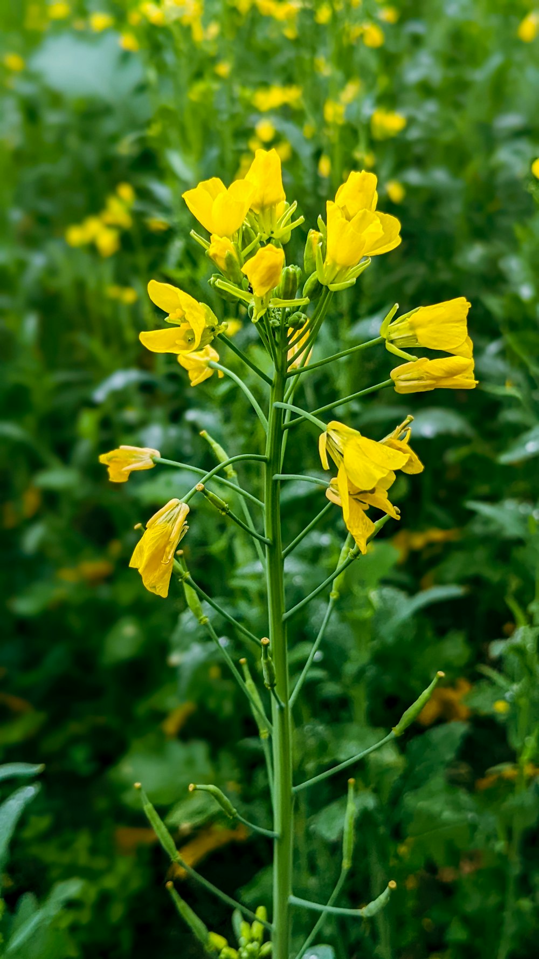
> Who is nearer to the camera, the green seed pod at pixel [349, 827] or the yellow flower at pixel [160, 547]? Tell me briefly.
The yellow flower, I think.
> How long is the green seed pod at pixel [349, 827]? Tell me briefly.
0.6 inches.
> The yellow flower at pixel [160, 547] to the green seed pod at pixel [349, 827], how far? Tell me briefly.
Close to 2.4 inches.
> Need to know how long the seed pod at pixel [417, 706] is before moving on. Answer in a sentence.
That's around 0.5 inches.
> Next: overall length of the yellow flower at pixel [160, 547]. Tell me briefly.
Roughly 0.5 inches.
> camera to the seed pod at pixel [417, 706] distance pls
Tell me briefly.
Approximately 7.3 inches.
